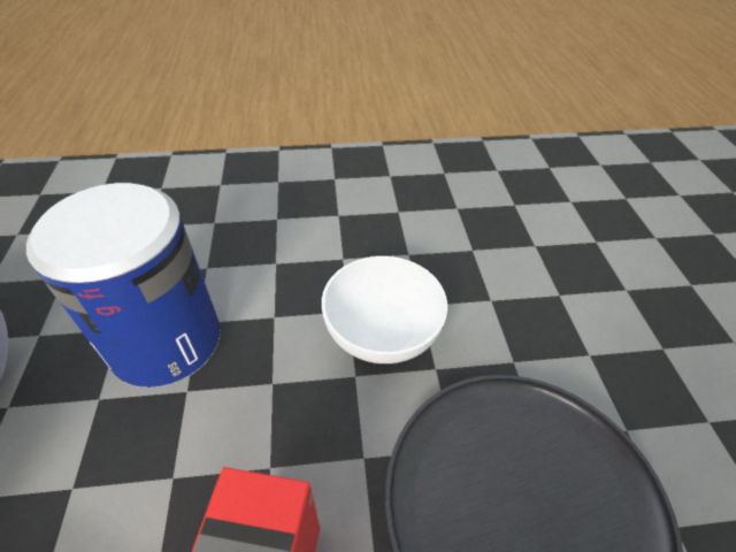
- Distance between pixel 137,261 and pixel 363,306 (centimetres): 16.2
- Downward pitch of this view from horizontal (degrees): 48
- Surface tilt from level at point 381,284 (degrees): 46
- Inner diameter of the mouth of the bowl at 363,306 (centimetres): 8.0
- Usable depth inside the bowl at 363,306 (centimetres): 2.9
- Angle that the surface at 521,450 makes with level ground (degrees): 0
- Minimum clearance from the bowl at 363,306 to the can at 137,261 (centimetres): 7.1
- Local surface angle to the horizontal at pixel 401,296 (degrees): 38
